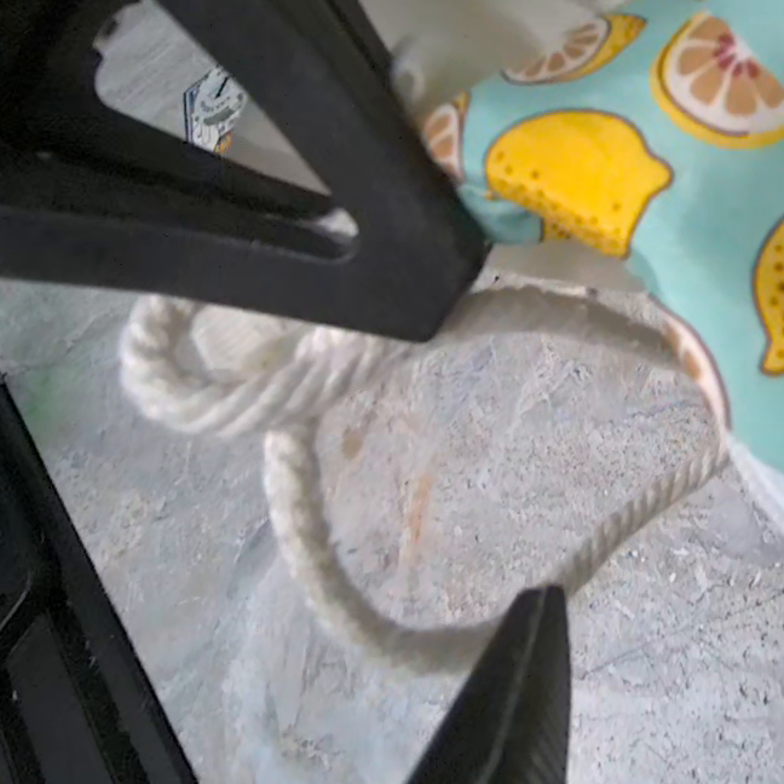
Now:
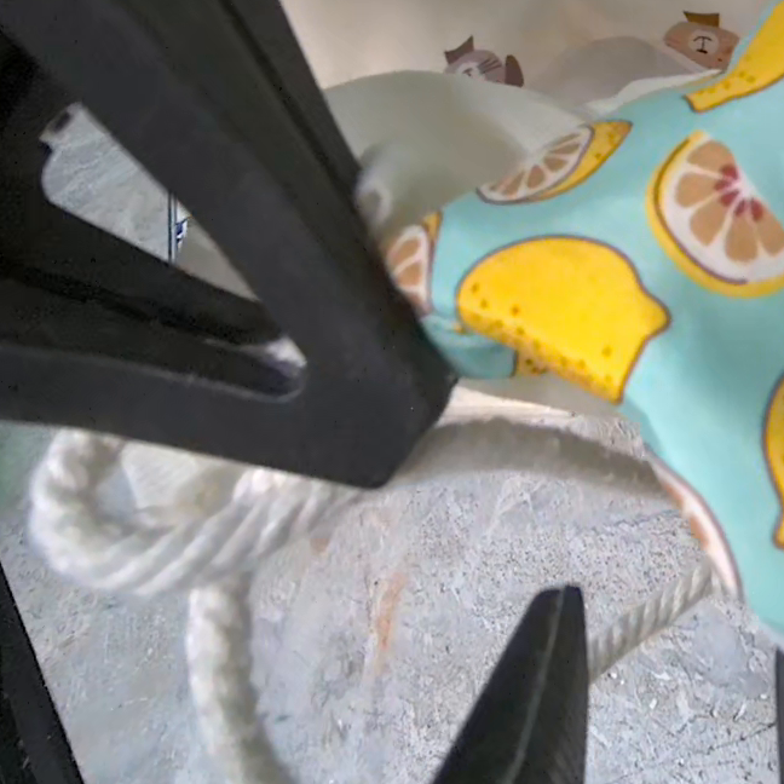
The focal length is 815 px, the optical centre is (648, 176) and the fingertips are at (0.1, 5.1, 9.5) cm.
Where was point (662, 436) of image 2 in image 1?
[662, 281]
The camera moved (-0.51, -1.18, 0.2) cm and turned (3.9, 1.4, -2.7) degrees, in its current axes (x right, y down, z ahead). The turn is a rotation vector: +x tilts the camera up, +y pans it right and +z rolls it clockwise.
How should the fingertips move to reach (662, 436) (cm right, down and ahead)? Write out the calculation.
In image 1: (662, 281)
Lens distortion: small, but non-square pixels can throw off triangulation
Depth by eye ≈ 8.0 cm
Right of the camera ≈ 0.1 cm
Down from the camera ≈ 2.4 cm
Offset = (right, down, depth) - fingertips = (0.1, 2.4, 8.0) - (0.1, 5.1, 9.5) = (0.0, -2.7, -1.5) cm
Would closing now pinch that exact spot? no
